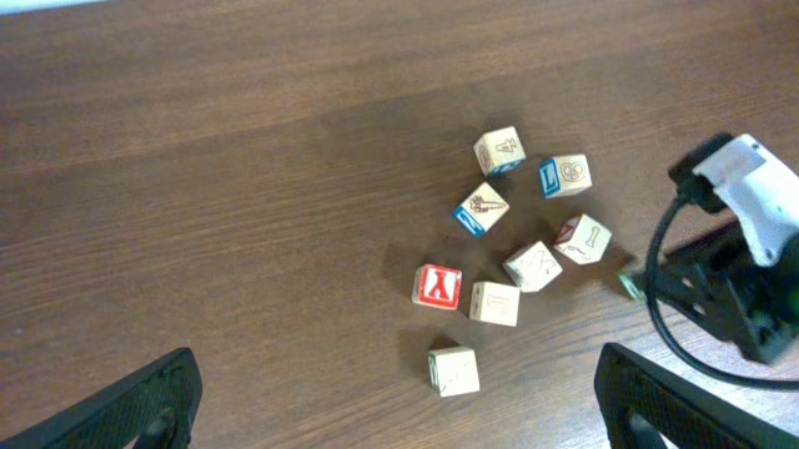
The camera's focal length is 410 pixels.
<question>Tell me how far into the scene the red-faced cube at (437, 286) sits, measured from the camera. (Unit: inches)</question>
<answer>12.4 in</answer>
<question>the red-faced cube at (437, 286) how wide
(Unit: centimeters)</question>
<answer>3.6 cm</answer>
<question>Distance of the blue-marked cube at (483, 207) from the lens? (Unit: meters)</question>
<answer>0.333 m</answer>
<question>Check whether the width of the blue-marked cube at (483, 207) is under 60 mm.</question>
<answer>yep</answer>
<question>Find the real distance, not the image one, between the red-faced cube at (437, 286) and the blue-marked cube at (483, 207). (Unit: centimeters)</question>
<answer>7.6 cm</answer>
